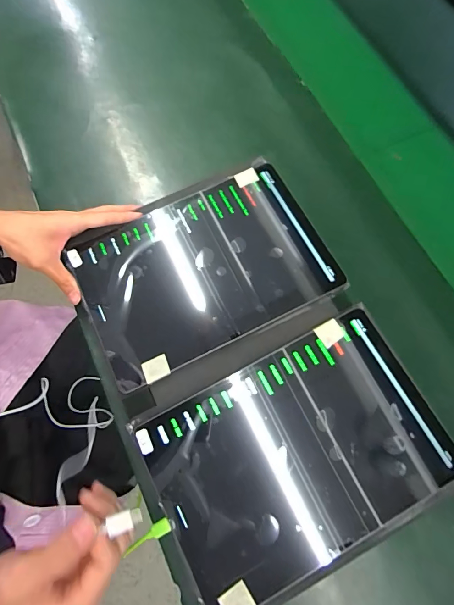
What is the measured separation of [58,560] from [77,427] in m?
0.221

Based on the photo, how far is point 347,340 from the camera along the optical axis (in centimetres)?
36.3

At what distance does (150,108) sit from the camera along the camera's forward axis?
460 mm

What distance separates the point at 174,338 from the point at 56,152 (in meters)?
0.298

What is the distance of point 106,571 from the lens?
23.6cm

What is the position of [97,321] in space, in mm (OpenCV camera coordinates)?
(-133, 18, 351)

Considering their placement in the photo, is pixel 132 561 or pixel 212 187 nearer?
pixel 212 187

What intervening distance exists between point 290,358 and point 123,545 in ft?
0.668

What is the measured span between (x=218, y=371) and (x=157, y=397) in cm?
6.5

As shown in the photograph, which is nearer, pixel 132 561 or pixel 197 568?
pixel 197 568

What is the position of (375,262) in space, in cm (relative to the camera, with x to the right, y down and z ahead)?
(17.0, -5.0, 42.6)

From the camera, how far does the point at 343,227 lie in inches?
17.12

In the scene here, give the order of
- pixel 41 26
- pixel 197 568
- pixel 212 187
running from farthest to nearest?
1. pixel 41 26
2. pixel 212 187
3. pixel 197 568

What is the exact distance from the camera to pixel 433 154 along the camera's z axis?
461 mm

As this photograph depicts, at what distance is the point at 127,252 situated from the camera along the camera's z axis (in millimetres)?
370

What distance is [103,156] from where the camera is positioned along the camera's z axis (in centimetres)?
43.6

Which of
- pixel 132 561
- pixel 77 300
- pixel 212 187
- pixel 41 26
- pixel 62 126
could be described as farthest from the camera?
pixel 132 561

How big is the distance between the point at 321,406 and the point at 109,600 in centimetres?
96.2

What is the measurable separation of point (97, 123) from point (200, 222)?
0.219 meters

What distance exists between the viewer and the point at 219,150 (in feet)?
1.499

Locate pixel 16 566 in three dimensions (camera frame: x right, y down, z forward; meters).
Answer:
(-0.133, 0.164, 0.223)

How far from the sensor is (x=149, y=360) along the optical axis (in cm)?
34.4

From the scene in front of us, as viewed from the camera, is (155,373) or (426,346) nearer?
(155,373)
